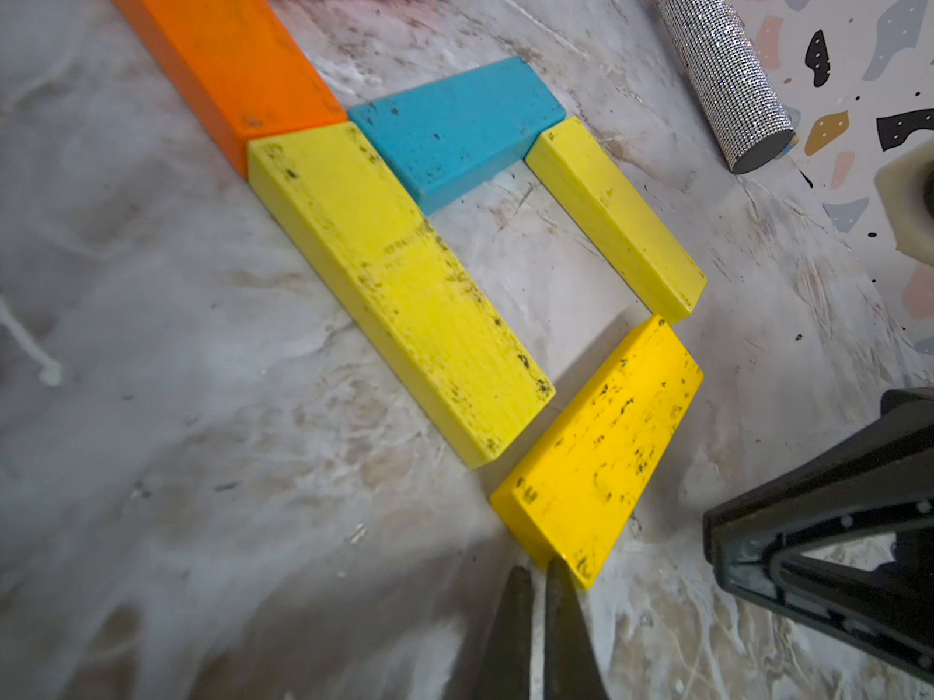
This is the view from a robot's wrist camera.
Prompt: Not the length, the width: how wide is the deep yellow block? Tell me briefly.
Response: It measures about 3.2 cm.

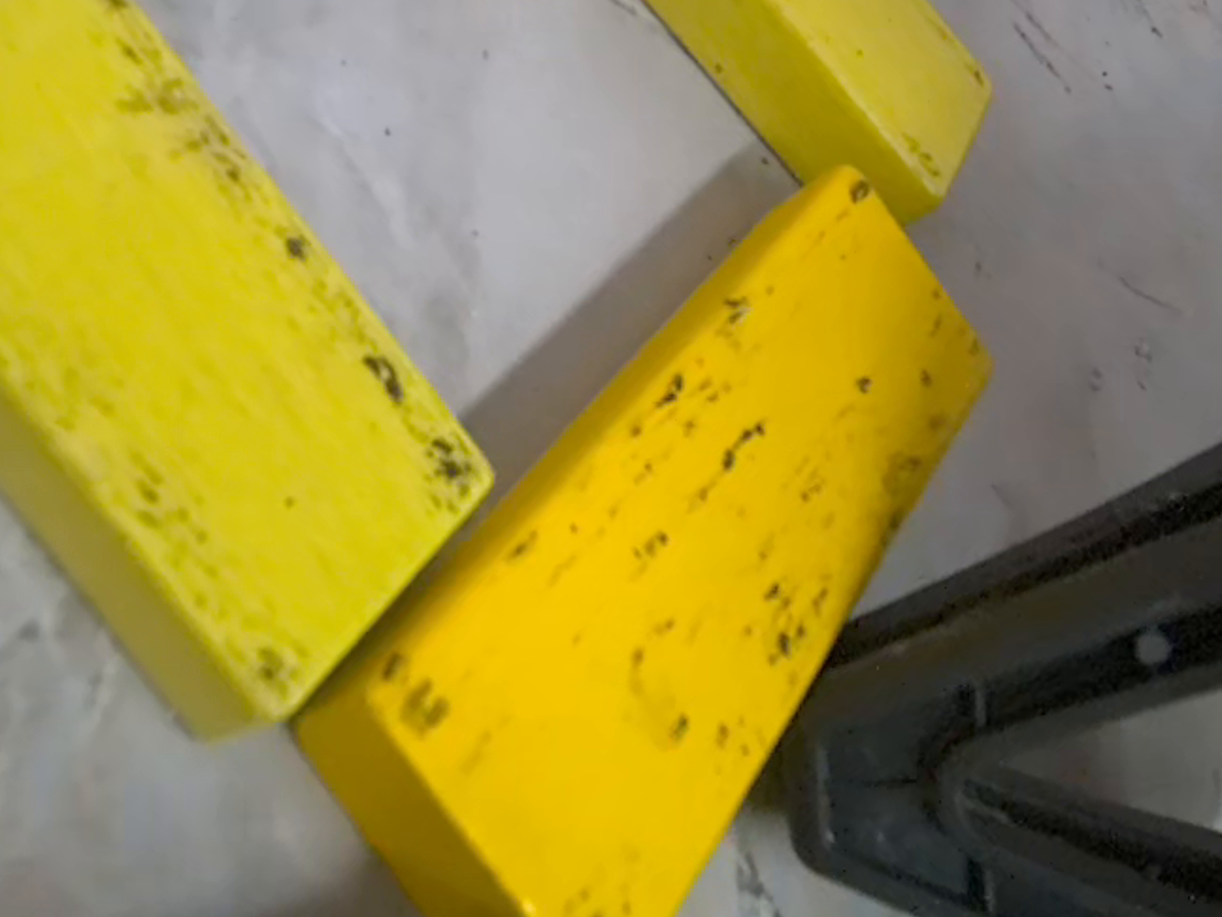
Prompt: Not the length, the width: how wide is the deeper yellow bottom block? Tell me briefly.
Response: It measures about 3.2 cm.

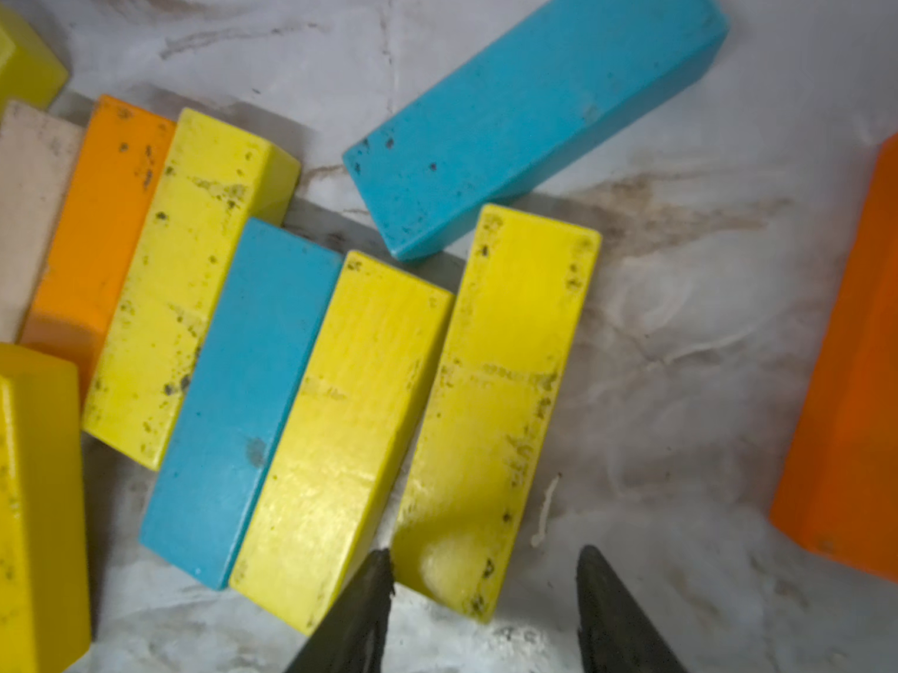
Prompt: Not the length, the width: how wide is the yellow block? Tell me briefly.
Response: It measures about 2.9 cm.

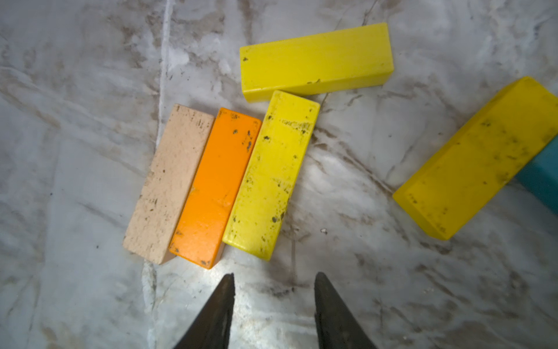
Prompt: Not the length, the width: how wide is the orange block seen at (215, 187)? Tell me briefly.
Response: It measures about 2.9 cm.

